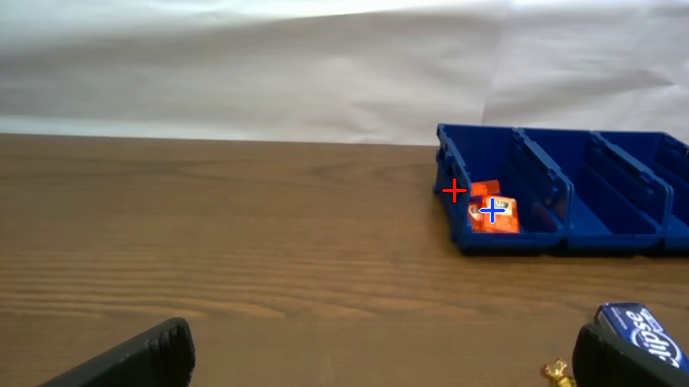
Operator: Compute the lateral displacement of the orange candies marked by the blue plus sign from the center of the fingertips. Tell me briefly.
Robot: 102 millimeters right, roughly.
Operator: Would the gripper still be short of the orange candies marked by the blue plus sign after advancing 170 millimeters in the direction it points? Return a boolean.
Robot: True
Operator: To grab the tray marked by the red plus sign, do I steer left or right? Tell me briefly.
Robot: It's right for the tray marked by the red plus sign.
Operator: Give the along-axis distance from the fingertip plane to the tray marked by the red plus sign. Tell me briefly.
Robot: That'd be 310 millimeters.
